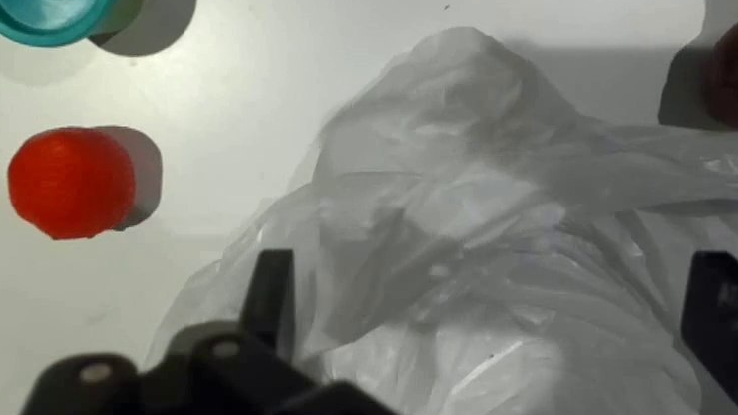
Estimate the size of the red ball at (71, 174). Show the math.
Real size ≈ 4.1 cm
Edges: (71, 128), (71, 238)
Apparent size = 238 - 128 = 110 px
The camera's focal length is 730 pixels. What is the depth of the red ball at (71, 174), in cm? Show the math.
Distance from the camera = focal length * real size / apparent size = 730 * 4.1 / 110 = 27.2 cm
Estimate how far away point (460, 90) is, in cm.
24.6
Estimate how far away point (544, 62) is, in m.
0.295
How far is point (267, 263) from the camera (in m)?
0.146
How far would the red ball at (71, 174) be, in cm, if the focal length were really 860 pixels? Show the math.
Distance from the camera = focal length * real size / apparent size = 860 * 4.1 / 110 = 32.1 cm
